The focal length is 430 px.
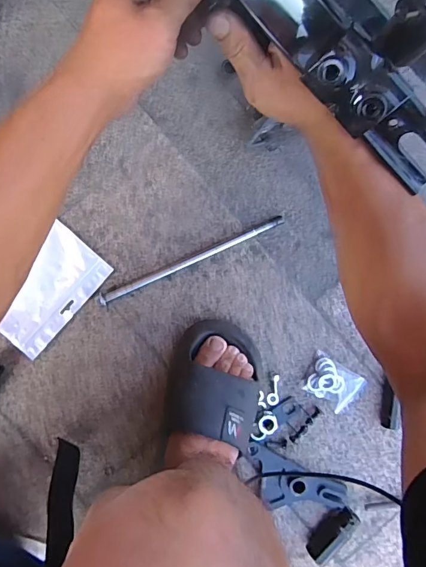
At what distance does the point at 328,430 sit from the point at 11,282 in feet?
1.60

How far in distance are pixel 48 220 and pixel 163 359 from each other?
34.2cm

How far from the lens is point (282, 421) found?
1.945ft

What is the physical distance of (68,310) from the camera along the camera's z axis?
55.9 centimetres

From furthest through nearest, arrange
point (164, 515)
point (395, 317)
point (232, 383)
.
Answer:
point (232, 383) > point (395, 317) > point (164, 515)

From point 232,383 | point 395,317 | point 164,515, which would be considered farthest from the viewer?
point 232,383

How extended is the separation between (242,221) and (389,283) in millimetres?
286

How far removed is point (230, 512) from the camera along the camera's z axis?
0.23 metres

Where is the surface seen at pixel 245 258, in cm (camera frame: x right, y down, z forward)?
(4.2, -3.4, 57.3)

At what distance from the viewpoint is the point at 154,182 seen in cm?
55.2

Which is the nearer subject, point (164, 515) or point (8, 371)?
point (164, 515)

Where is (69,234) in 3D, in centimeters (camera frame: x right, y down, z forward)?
(-18.8, -6.4, 54.8)

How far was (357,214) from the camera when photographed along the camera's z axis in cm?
31.4

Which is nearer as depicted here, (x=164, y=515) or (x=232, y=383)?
(x=164, y=515)

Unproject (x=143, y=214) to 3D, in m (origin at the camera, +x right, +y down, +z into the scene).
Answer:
(-0.093, -0.092, 0.555)

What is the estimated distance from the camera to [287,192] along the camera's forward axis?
567 millimetres

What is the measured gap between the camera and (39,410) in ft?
1.87

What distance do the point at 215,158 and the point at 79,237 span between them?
0.21m

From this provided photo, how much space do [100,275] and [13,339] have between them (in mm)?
139

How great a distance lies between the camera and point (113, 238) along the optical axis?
1.825 feet

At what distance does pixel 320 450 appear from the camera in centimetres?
60.7
